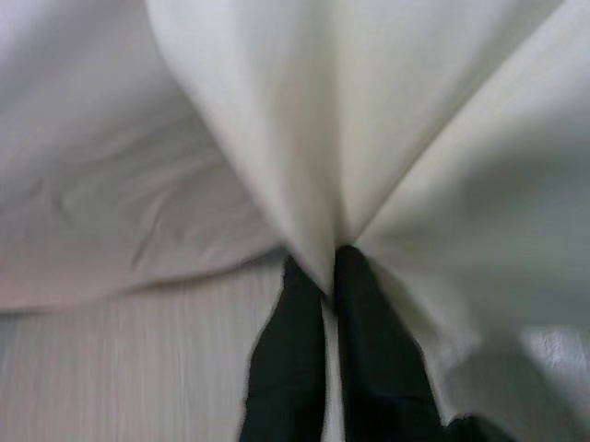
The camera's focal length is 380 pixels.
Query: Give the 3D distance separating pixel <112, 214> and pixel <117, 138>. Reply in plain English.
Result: distance from pixel <112, 214> to pixel <117, 138> is roughly 0.085m
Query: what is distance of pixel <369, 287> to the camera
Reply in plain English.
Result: The camera's distance to pixel <369, 287> comes out to 0.076m.
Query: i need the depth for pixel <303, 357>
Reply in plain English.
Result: From where the picture was taken, pixel <303, 357> is about 0.064m away.
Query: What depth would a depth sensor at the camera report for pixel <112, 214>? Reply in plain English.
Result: The camera sees pixel <112, 214> at a depth of 0.250m.
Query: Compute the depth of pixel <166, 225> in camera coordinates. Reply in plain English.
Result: Pixel <166, 225> has a depth from the camera of 0.271m.
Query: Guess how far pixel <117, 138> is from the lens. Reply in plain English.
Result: The camera's distance to pixel <117, 138> comes out to 0.182m.
